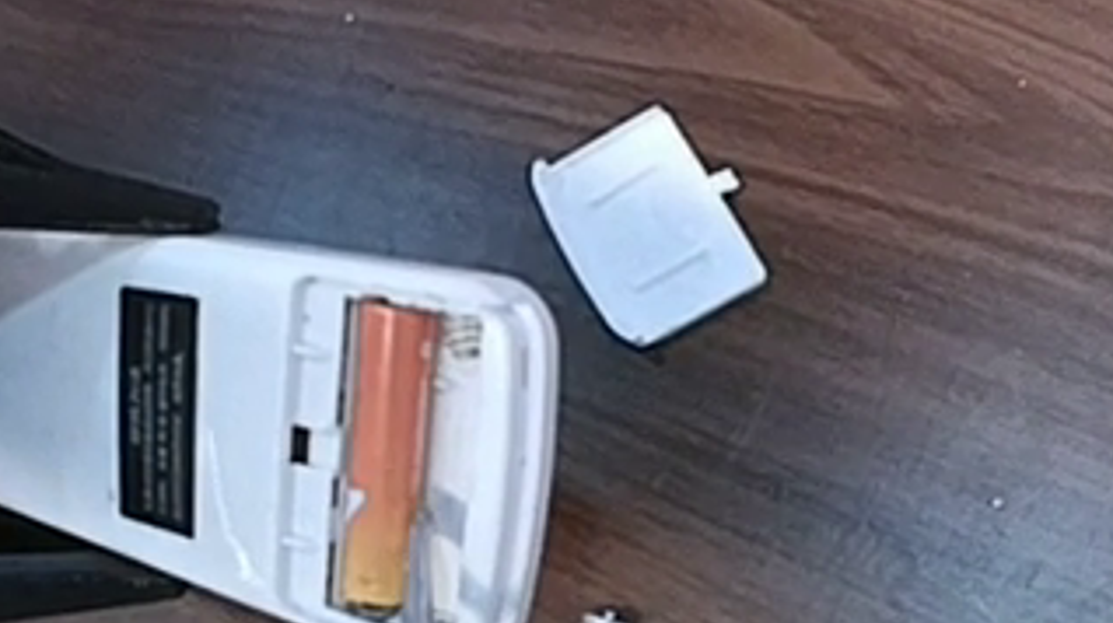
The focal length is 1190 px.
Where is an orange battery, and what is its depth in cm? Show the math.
Location: (393, 337)
Edges: (378, 614), (396, 307)
Span in the image = sqrt((396 - 378)^2 + (614 - 307)^2) = 308 px
Real span ≈ 4.3 cm
Distance = focal length * real span / span in the image = 1190 * 4.3 / 308 = 16.6 cm
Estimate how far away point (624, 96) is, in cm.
26.3
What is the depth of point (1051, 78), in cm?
22.5
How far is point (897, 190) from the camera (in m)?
0.23
